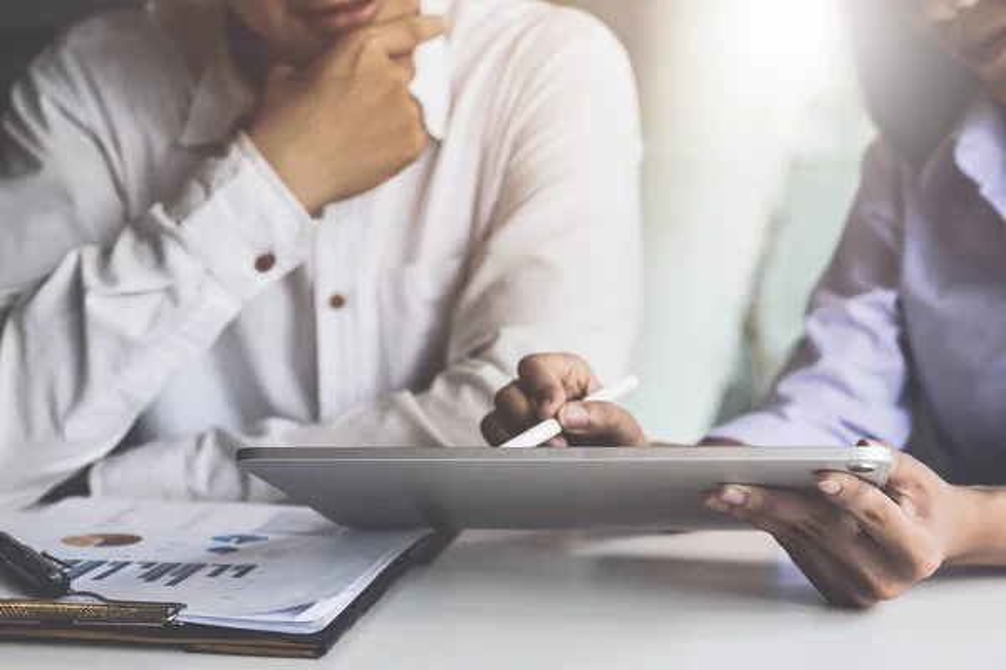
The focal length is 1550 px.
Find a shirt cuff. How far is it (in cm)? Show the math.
Pixel: (242, 220)
Edge pixels: (210, 159), (274, 282)
Apparent size = √((274 − 210)² + (282 − 159)²) = 139 px
Physical size ≈ 7.5 cm
Distance = focal length × physical size / apparent size = 1550 × 7.5 / 139 = 83.6 cm
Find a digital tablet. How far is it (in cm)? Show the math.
Pixel: (545, 483)
Edge pixels: (243, 468), (887, 473)
Apparent size = √((887 − 243)² + (473 − 468)²) = 644 px
Physical size ≈ 27.0 cm
Distance = focal length × physical size / apparent size = 1550 × 27.0 / 644 = 65.0 cm
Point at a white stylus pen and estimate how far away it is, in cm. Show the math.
Pixel: (554, 424)
Edge pixels: (500, 448), (637, 379)
Apparent size = √((637 − 500)² + (448 − 379)²) = 153 px
Physical size ≈ 7.1 cm
Distance = focal length × physical size / apparent size = 1550 × 7.1 / 153 = 71.9 cm
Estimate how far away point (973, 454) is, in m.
0.828
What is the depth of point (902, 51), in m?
0.846
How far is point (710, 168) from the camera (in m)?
0.855
